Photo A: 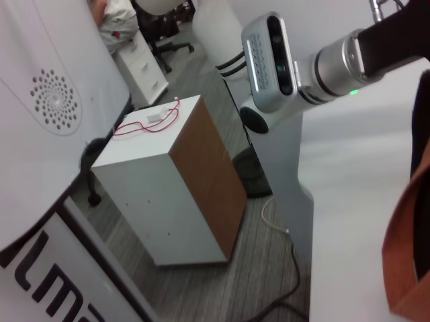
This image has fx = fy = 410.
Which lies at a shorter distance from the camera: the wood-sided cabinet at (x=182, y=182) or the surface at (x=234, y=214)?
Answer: The nearer one is the wood-sided cabinet at (x=182, y=182).
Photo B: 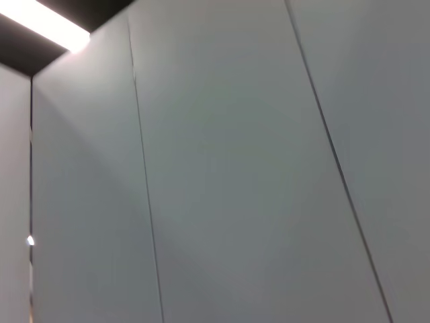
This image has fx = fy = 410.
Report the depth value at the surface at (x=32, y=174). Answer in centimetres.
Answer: I'd say 113 cm.
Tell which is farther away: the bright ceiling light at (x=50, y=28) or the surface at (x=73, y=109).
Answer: The more distant is the bright ceiling light at (x=50, y=28).
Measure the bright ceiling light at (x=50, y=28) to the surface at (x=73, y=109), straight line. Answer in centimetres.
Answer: It comes to 134 cm.
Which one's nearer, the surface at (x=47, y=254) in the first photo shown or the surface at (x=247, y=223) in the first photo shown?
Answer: The surface at (x=47, y=254) in the first photo shown is in front.
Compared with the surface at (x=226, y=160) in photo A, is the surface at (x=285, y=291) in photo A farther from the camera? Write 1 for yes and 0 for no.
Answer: 0
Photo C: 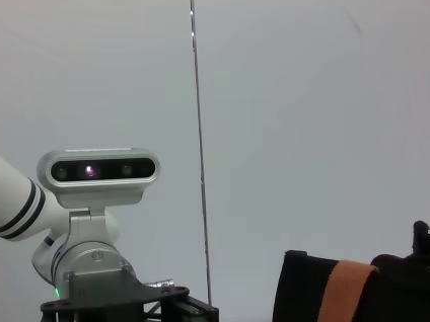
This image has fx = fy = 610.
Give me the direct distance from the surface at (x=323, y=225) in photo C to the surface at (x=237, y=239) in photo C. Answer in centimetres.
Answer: Roughly 13 cm.
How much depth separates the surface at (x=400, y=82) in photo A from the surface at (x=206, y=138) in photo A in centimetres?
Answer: Something like 72 cm.
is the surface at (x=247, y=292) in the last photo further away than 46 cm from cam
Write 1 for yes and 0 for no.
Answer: 1
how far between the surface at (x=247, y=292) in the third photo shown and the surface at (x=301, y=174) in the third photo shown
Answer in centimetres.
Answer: Somewhere around 19 cm.
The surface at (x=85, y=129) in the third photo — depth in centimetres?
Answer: 85 cm or so.
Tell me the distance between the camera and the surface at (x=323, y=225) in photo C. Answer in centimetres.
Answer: The depth is 90 cm.
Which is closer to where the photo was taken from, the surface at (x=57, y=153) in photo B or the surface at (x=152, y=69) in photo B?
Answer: The surface at (x=152, y=69) in photo B is closer to the camera.
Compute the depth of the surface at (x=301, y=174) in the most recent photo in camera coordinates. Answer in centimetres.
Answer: It's about 89 cm away.
